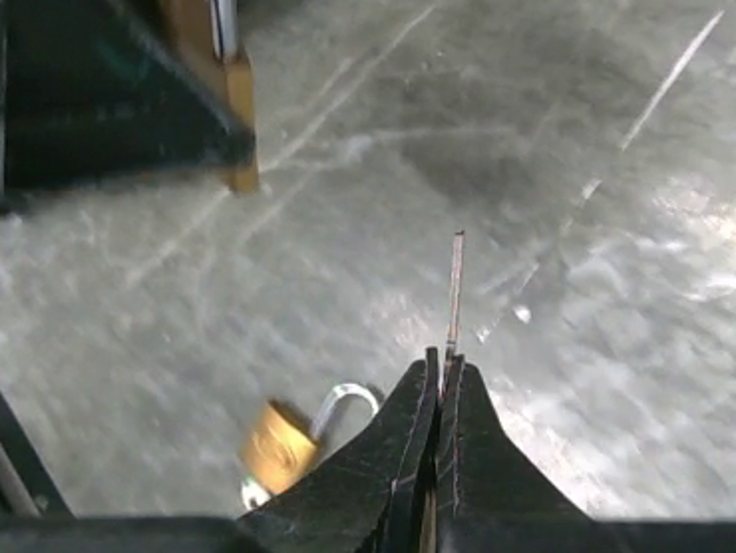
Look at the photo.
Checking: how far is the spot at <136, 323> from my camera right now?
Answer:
I'd estimate 17.7 inches.
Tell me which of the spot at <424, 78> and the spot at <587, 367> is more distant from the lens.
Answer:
The more distant is the spot at <424, 78>.
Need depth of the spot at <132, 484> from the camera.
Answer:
The depth is 17.0 inches.
